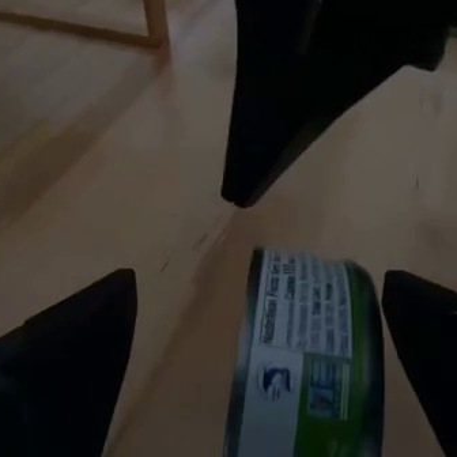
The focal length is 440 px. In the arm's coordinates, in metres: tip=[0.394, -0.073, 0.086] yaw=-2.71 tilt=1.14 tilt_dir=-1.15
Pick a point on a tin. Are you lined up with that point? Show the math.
Tin: pixel (312, 352)
Spot straight below the gripper: (266, 295)
Offset right in the picture: about 0.009 m
Offset up in the picture: about -0.015 m
Picture right, in the arm's axes = (cos(yaw), sin(yaw)) = (cos(-2.71), sin(-2.71)) = (-0.908, -0.418)
Picture up, in the arm's axes = (-sin(yaw), cos(yaw)) = (0.418, -0.908)
Move = offset right * picture right + offset up * picture up = 0.009 * (-0.908, -0.418) + (-0.015) * (0.418, -0.908) = (-0.014, 0.010) m
New position = tip + move = (0.394, -0.073) + (-0.014, 0.010) = (0.380, -0.063) m
Distance to move = sqrt((-0.014)^2 + 0.010^2) = 0.017 m
Lined up (within 0.02 m)? 0.017 < 0.02, so yes
